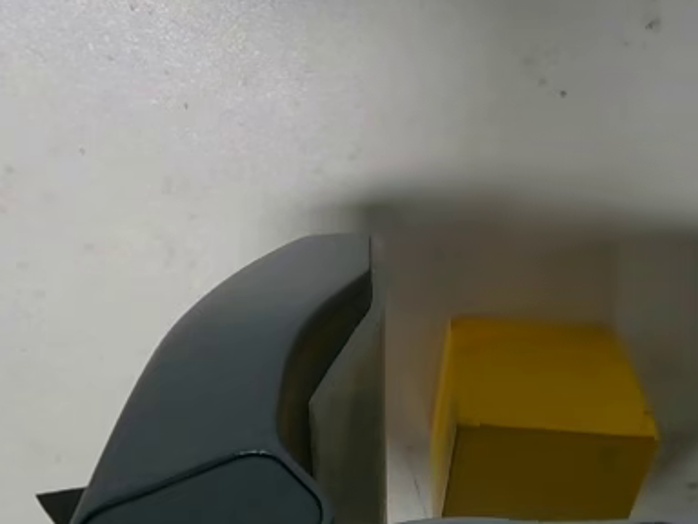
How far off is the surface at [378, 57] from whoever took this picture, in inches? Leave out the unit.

5.6

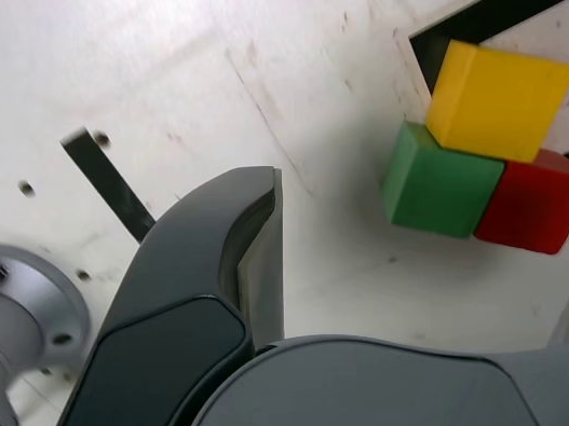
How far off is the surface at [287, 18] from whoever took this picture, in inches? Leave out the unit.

7.9

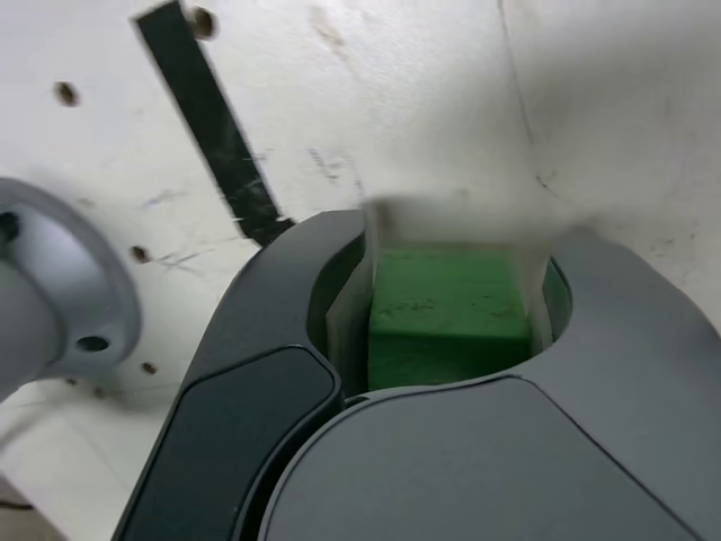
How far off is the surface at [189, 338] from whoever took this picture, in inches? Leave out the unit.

8.3

